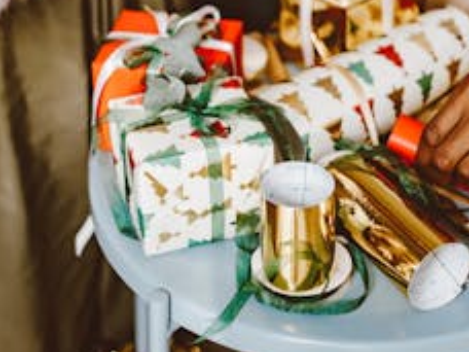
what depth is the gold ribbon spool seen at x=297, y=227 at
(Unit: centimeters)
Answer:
The picture puts the gold ribbon spool seen at x=297, y=227 at a depth of 107.3 centimetres.
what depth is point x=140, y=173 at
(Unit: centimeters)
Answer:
The picture puts point x=140, y=173 at a depth of 110.2 centimetres.
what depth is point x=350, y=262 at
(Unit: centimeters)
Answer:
The picture puts point x=350, y=262 at a depth of 113.1 centimetres.
